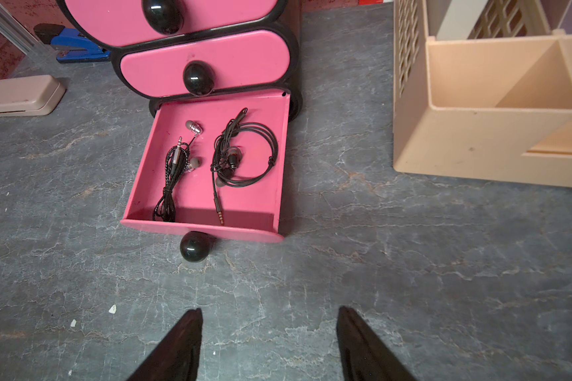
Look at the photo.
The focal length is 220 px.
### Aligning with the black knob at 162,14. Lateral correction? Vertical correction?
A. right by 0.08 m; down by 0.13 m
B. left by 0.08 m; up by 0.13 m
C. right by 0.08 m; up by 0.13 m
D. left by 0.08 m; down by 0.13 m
B

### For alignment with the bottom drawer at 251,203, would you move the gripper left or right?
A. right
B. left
B

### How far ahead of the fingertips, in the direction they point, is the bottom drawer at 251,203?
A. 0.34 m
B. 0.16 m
B

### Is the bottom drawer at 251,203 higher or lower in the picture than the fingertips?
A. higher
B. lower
A

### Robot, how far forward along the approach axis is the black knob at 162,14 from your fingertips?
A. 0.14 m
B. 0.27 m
A

